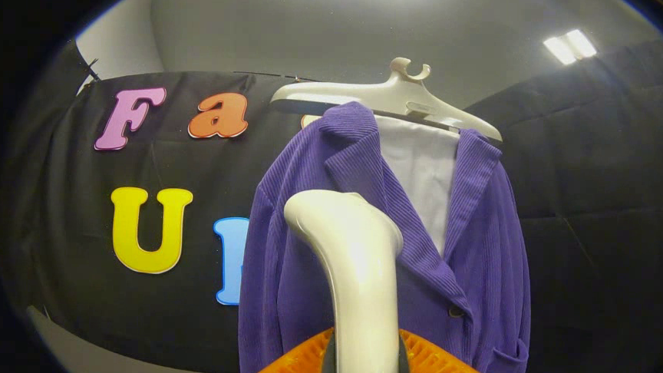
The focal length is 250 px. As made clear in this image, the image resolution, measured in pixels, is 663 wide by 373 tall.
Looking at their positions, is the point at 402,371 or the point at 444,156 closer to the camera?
the point at 402,371

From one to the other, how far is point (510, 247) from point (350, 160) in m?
0.26

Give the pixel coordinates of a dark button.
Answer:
(456, 311)

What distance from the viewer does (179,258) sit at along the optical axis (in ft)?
2.08

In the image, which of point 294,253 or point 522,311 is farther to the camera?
point 522,311

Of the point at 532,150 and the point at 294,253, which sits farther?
the point at 532,150

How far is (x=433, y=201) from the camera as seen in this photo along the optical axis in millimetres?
278

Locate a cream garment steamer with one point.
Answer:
(359, 304)

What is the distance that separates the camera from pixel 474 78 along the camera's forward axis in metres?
1.56

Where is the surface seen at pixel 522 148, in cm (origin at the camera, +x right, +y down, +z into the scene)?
(65.5, -18.4, 69.4)

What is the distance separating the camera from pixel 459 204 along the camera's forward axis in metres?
0.27

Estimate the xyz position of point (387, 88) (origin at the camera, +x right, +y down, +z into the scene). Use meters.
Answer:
(0.078, -0.174, 0.353)

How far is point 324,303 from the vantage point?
200 millimetres

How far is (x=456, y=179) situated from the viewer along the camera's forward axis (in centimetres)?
28.6

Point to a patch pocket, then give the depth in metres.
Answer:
[509, 358], 0.191 metres

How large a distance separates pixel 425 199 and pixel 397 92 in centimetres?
19.9

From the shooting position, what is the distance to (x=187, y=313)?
1.862 ft

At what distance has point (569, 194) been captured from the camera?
1.585 feet

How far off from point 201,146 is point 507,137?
43.44 inches

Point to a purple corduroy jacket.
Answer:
[483, 242]

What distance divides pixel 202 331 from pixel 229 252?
0.30m

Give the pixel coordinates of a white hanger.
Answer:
(397,97)
